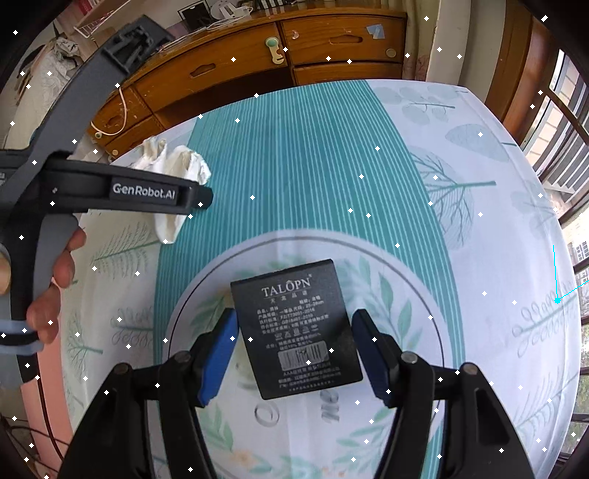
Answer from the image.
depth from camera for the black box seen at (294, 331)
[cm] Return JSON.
{"answer_cm": 11.6}
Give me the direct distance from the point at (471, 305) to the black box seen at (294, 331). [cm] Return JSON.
{"answer_cm": 11.9}
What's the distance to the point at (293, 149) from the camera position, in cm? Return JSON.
{"answer_cm": 18.8}
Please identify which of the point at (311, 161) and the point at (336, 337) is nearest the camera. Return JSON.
{"answer": "point at (336, 337)"}
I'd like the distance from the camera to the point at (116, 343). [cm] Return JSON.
{"answer_cm": 15.4}
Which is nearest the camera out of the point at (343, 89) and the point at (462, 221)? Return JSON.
{"answer": "point at (462, 221)"}
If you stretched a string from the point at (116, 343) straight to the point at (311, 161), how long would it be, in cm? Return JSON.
{"answer_cm": 25.1}
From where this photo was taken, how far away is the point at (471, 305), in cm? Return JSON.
{"answer_cm": 11.5}
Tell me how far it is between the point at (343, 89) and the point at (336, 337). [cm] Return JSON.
{"answer_cm": 26.5}
